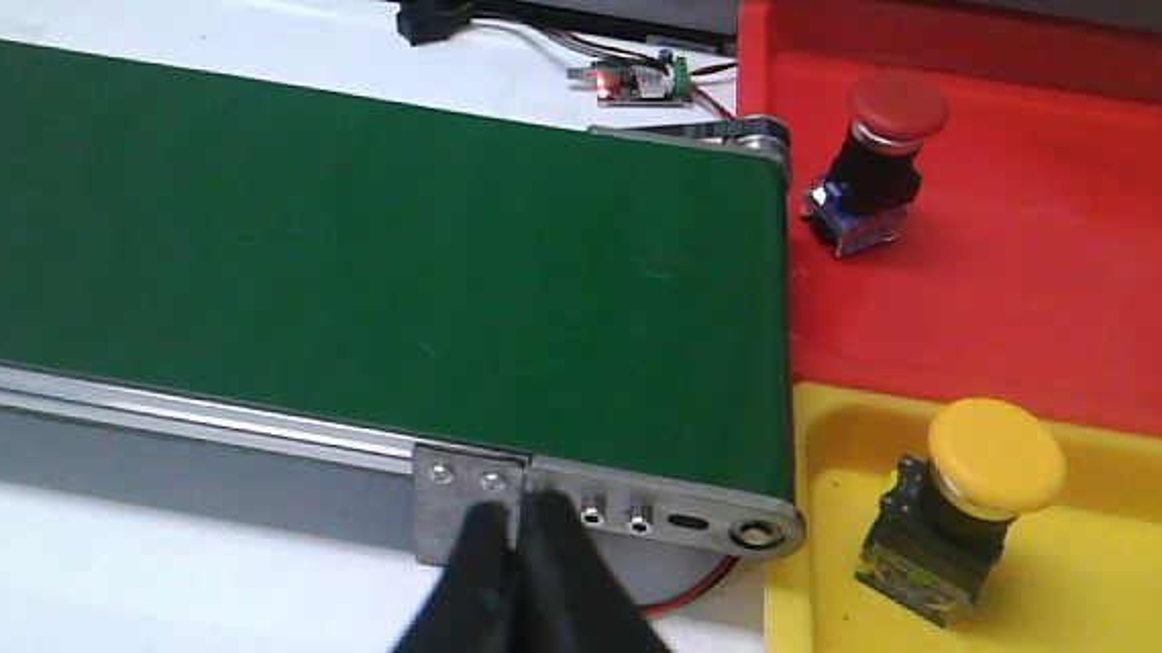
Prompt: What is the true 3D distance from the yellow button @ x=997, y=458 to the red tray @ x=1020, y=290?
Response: 17.5 cm

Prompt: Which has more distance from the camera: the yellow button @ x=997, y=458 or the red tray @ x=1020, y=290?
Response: the red tray

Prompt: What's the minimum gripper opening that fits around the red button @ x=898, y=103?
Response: 3.6 cm

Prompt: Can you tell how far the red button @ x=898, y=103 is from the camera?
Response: 39.0 cm

